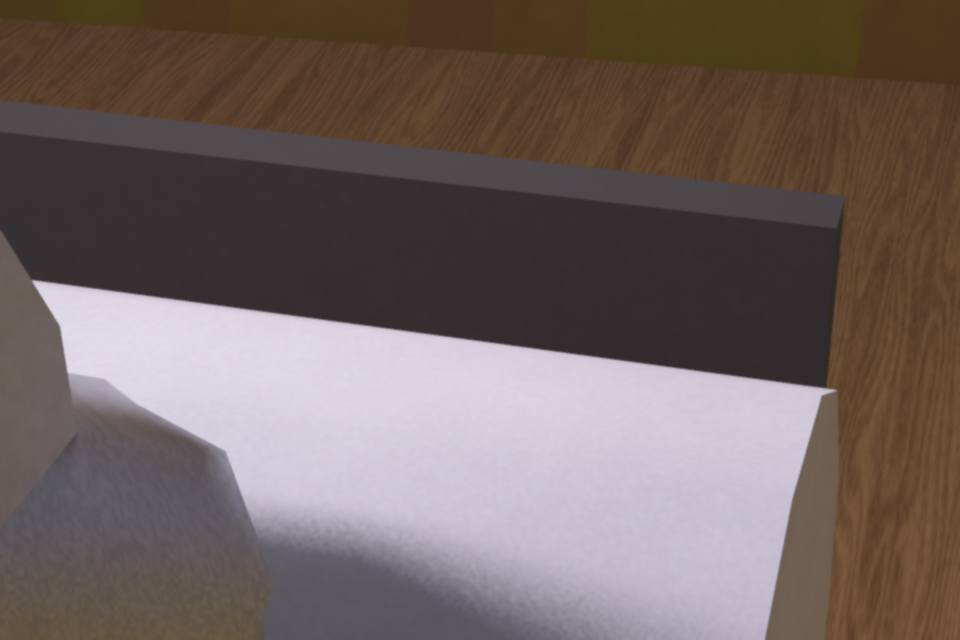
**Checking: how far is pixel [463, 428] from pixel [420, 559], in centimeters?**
1.8

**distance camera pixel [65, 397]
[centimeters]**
26.6

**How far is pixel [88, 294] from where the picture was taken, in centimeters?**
31.2

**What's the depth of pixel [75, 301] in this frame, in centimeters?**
31.0

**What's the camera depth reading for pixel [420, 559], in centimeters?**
27.3

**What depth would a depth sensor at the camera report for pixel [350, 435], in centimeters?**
28.3

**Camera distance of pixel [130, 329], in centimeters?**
30.4

